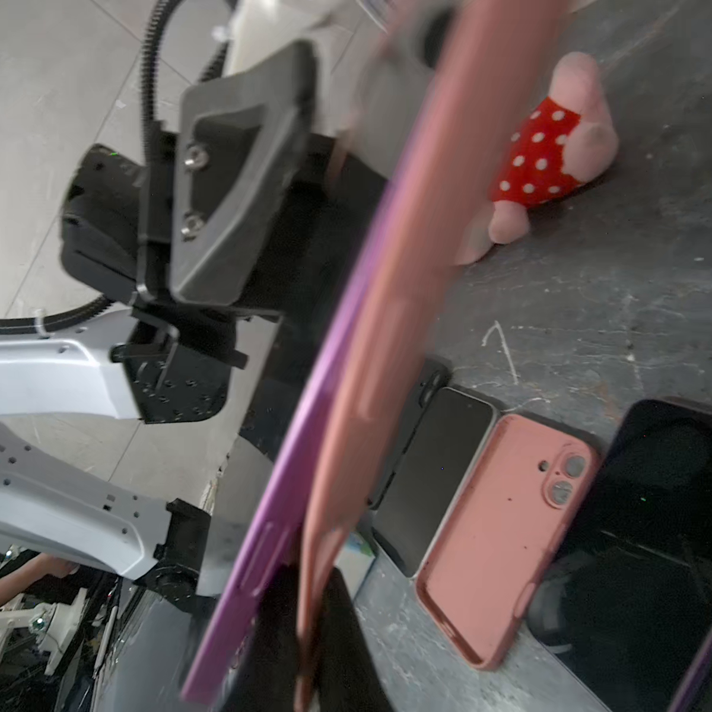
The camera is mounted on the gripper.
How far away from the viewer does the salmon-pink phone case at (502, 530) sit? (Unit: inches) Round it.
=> 11 inches.
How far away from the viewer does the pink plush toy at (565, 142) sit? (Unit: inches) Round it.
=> 12 inches.
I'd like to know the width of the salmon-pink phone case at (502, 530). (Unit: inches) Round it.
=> Maybe 3 inches.
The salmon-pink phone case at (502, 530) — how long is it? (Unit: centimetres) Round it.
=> It's 15 centimetres long.
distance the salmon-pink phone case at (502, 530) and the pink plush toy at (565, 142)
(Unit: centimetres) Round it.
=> 28 centimetres
